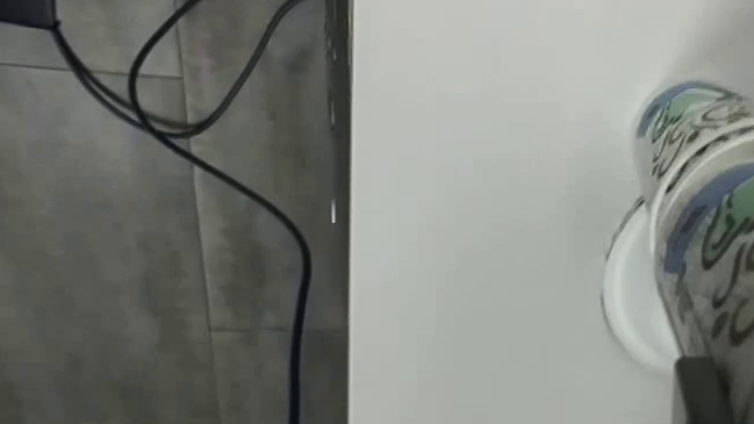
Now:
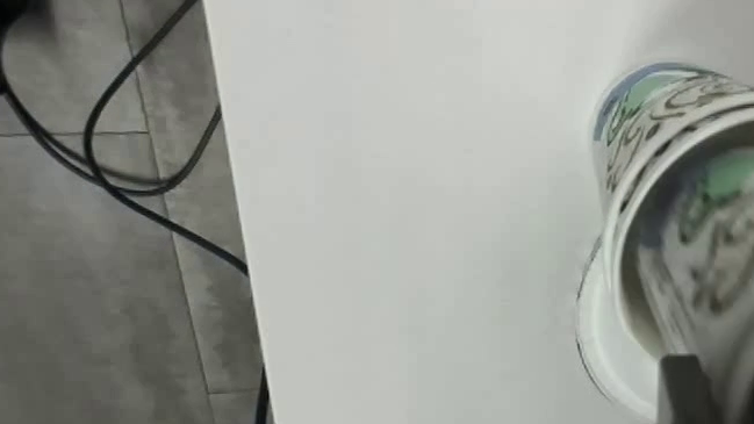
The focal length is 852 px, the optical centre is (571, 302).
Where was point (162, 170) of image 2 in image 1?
[190, 115]
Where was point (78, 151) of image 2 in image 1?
[117, 90]
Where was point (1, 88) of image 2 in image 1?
[52, 25]
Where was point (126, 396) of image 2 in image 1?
[132, 326]
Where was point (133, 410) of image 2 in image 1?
[137, 340]
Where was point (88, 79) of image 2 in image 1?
[131, 23]
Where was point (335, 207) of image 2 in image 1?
[427, 170]
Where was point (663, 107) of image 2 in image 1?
[701, 119]
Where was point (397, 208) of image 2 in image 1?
[476, 175]
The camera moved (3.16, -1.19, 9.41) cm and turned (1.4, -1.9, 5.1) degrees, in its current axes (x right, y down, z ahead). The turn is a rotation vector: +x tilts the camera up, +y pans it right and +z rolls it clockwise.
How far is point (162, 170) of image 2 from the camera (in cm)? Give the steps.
In image 1: (190, 115)
Lens distortion: small
With the camera's turn undone = (190, 115) rotated by (-1.4, 1.9, -5.1) degrees = (211, 172)
Shift in x = 211 - 162 = 49 px
Pixels from centre = 211 - 571 = -360 px
Depth = (focal length * move right - pixels from centre * move ahead) / shift = (852 * 3.16 - (-360) * 9.41) / 49 = (2692.32 - (-3387.6)) / 49 = 6079.92 / 49 = 124.1 cm
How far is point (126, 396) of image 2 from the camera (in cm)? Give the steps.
In image 1: (132, 326)
Lens distortion: small
With the camera's turn undone = (132, 326) rotated by (-1.4, 1.9, -5.1) degrees = (171, 383)
Shift in x = 171 - 126 = 45 px
Pixels from centre = 171 - 571 = -400 px
Depth = (focal length * move right - pixels from centre * move ahead) / shift = (852 * 3.16 - (-400) * 9.41) / 45 = (2692.32 - (-3764)) / 45 = 6456.32 / 45 = 143.5 cm
